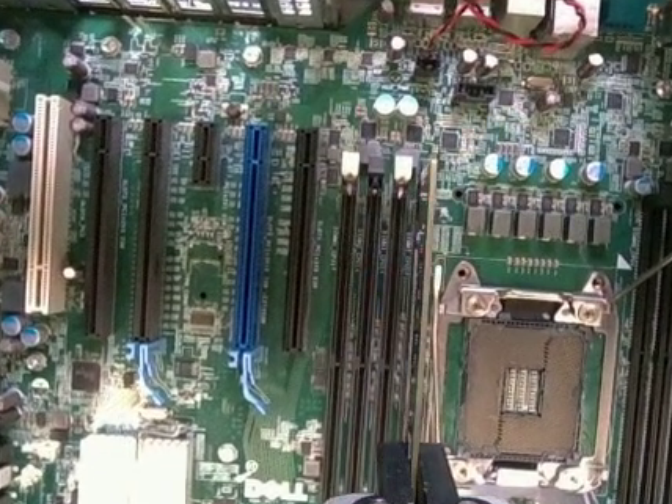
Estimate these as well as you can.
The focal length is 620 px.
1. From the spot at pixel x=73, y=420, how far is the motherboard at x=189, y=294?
72 mm
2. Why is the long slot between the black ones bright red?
It's actually blue, not red.
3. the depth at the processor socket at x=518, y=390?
251 mm
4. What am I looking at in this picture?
It's a view of a green computer motherboard with a row of long expansion slots on the left, memory slots in the middle and an empty processor socket on the right, with dark gripper tips at the bottom edge.
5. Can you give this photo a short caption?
Gripper over a computer circuit board
